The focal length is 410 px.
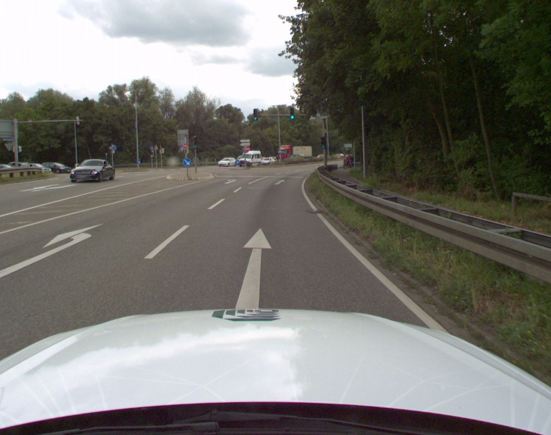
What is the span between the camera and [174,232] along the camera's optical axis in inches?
321

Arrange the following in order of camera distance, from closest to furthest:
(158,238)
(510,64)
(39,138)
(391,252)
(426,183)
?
(391,252) < (158,238) < (510,64) < (426,183) < (39,138)

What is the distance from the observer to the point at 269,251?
6798mm

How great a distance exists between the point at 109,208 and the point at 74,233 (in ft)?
14.1

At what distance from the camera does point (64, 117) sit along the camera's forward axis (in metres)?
69.4

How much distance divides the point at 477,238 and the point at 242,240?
3890 millimetres

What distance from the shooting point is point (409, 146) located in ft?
60.1

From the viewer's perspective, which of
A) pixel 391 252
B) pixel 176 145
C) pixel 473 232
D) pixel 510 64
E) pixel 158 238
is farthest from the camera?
pixel 176 145

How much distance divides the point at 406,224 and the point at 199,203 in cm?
759

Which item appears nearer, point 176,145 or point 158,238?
point 158,238

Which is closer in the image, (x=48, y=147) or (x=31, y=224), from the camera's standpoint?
(x=31, y=224)

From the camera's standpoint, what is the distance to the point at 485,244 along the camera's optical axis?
15.5ft

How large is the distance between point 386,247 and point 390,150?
54.6 ft

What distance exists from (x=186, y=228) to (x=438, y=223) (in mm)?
4992

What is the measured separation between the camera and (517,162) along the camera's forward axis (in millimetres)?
13044

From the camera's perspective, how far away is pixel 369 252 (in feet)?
22.3

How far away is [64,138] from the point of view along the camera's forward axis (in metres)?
73.4

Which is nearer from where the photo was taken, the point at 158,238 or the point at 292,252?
the point at 292,252

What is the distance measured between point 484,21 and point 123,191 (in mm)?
16844

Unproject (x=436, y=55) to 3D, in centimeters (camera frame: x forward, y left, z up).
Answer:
(1365, -540, 543)

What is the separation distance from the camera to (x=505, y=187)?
12448 millimetres

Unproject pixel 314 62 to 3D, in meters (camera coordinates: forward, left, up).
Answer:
(16.75, -1.61, 6.51)

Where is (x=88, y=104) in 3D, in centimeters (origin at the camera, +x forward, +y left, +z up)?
(7041, 3472, 2044)
